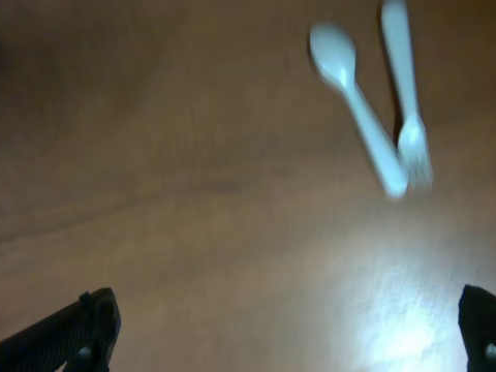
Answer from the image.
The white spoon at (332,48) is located 246 mm from the end effector's fingertips.
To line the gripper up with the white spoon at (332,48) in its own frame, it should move 43 mm to the right and 59 mm up.
